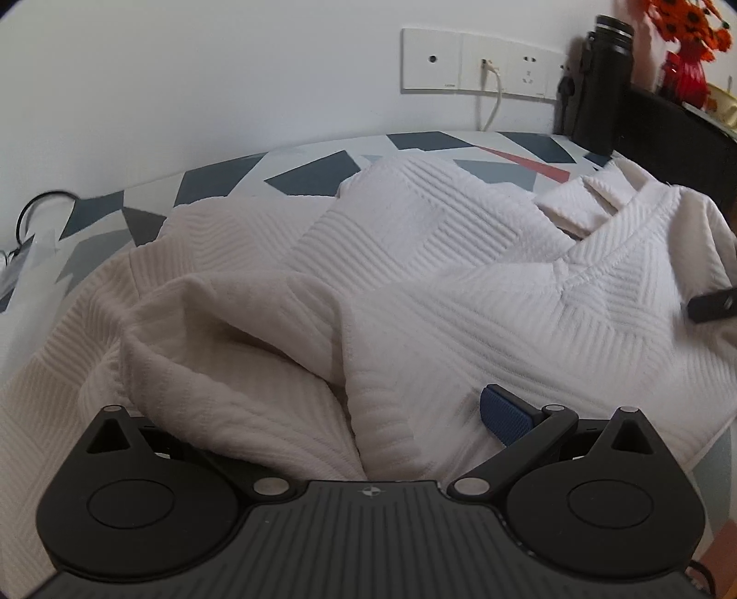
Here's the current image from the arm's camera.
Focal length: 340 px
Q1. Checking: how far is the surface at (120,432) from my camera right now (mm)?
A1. 72 millimetres

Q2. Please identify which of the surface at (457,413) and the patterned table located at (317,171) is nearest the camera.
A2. the surface at (457,413)

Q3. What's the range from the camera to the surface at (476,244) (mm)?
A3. 215 millimetres

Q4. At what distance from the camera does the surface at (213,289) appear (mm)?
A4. 102 millimetres

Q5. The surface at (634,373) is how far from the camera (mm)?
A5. 140 millimetres

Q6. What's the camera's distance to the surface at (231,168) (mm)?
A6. 371 millimetres

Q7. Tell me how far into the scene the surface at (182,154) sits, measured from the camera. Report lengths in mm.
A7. 373 millimetres

